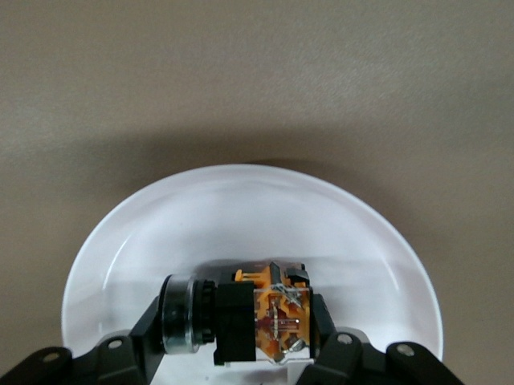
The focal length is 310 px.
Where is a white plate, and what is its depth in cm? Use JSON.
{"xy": [198, 220], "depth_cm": 15.2}
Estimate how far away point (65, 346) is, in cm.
15.6
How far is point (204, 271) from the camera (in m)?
0.160
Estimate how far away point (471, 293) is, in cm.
15.5
